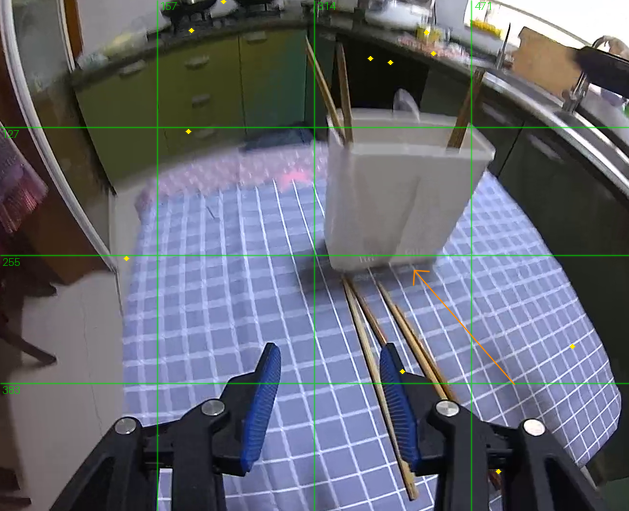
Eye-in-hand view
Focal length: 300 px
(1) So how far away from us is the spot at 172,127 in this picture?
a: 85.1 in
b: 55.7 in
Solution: b
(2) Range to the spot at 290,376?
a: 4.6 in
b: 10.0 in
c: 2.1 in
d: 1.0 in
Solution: b
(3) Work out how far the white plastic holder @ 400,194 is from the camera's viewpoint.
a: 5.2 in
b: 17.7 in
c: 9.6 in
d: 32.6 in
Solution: c
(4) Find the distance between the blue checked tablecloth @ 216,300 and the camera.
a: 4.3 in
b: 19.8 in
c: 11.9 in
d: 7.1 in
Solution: c
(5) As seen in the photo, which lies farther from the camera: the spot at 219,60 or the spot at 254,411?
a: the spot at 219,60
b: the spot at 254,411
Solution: a
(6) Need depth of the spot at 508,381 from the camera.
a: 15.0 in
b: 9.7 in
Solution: b
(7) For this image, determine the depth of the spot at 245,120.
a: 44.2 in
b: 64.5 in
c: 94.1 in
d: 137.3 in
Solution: b
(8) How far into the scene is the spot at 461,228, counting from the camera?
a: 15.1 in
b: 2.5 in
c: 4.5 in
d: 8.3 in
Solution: a
